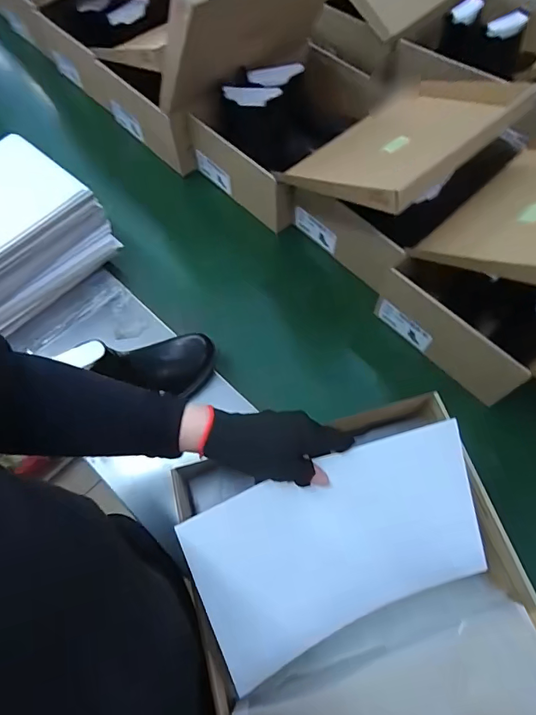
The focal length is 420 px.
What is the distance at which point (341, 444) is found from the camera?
41.8cm

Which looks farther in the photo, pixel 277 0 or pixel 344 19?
pixel 344 19

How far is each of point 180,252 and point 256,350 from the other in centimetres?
25.1

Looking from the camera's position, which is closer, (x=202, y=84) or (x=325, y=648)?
(x=325, y=648)

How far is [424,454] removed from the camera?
0.430m

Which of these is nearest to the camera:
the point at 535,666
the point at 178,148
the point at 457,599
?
the point at 535,666

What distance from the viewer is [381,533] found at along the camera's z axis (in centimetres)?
44.5

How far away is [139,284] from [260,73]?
46.6 centimetres

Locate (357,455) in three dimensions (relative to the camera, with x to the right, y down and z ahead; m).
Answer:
(0.092, 0.101, 0.426)

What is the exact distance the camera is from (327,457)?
0.425 meters

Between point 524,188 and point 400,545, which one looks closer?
point 400,545

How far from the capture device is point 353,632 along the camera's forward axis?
453mm

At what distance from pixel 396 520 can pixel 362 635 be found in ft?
0.443

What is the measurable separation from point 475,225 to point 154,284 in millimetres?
573

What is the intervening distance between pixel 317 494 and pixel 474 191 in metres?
0.620

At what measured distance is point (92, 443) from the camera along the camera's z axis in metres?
0.380

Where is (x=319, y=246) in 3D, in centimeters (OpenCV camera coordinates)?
(10.1, -21.5, 82.4)

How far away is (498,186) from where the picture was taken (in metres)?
0.720

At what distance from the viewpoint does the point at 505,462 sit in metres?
0.653

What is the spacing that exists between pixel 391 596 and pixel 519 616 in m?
0.125

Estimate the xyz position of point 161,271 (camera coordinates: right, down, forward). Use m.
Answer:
(-0.198, -0.159, 0.799)

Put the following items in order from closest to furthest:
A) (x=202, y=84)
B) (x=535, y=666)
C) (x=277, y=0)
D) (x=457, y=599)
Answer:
(x=535, y=666)
(x=457, y=599)
(x=277, y=0)
(x=202, y=84)

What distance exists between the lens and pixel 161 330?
719 millimetres
